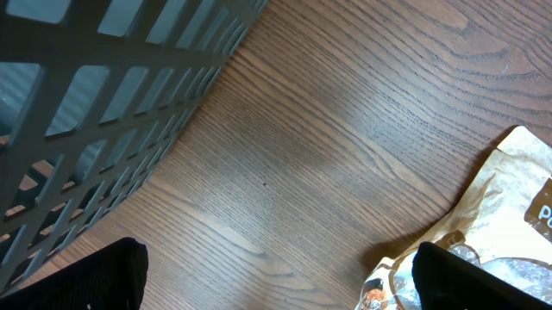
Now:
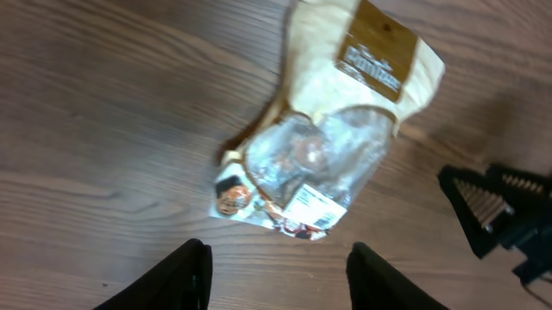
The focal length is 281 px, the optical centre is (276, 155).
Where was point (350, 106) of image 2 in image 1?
[526, 258]
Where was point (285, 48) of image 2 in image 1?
[467, 183]
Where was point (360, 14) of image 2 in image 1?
out of view
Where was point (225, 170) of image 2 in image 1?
[374, 272]
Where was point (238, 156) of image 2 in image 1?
[390, 263]
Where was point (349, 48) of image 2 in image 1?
[545, 207]
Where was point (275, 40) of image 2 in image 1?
[458, 174]
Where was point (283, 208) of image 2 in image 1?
out of view
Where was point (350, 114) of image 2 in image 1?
[522, 264]
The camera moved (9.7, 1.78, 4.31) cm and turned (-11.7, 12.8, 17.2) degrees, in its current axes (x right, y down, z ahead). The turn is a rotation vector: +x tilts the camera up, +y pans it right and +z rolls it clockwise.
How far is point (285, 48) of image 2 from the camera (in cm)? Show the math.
Same point in image 1: (467, 183)
Lens distortion: small
With the camera's turn undone = (467, 183) rotated by (11.7, -12.8, -17.2) degrees = (381, 82)
Parallax in x = 381 - 285 = 96 px
Pixels from centre = 381 - 276 = 105 px
Depth = (focal length × move right - pixels from centre × move ahead) / parallax = (281 × 9.7 - 105 × 4.31) / 96 = (2725.7 - 452.55) / 96 = 2273.15 / 96 = 23.7 cm
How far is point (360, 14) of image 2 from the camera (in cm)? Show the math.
Same point in image 1: out of view, so can't triangulate
Estimated depth ≈ 21.9 cm
